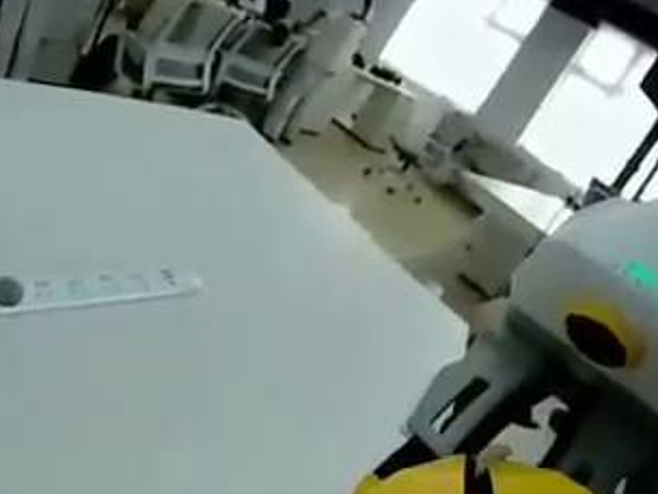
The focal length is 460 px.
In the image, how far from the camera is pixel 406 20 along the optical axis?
17.076 ft

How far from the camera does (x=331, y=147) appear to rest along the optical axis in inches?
171.86

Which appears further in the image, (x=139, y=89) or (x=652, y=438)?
(x=139, y=89)

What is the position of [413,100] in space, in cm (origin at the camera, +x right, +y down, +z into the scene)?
(85.1, -158.6, 471.4)

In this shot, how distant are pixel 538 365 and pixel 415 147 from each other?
189.55 inches

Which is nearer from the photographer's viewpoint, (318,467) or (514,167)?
(318,467)

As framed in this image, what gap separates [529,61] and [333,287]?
4772 millimetres

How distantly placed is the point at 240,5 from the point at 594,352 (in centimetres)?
386.7

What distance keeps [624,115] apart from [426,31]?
8.460 ft

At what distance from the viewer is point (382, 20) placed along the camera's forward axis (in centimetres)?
535.4

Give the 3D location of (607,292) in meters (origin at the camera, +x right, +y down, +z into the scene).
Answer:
(0.071, 0.012, 0.102)

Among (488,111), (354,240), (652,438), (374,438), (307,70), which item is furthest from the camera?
(488,111)

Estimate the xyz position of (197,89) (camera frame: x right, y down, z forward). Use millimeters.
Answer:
(-871, -938, 2657)

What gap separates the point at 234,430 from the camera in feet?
1.33

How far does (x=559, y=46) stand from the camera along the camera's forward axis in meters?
4.21

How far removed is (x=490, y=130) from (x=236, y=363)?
15.770ft

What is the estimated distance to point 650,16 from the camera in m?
3.11

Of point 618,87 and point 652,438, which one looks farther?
point 618,87

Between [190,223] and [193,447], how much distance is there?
14.82 inches

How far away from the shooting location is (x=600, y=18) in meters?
3.89

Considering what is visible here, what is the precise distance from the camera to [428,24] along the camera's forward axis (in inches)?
198.52

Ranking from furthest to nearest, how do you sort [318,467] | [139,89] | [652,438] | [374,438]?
[139,89]
[374,438]
[318,467]
[652,438]

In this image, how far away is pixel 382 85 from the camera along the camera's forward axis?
4.59m
